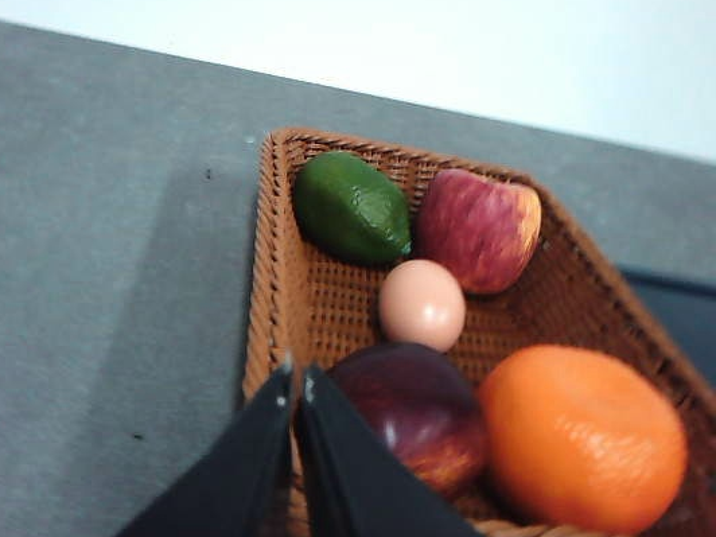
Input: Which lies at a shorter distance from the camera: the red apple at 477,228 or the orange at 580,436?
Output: the orange
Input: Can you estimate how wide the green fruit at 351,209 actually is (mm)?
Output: 83 mm
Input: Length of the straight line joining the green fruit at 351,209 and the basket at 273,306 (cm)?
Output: 12.8 cm
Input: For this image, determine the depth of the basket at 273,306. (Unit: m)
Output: 0.240 m
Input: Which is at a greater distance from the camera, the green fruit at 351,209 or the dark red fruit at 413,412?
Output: the green fruit
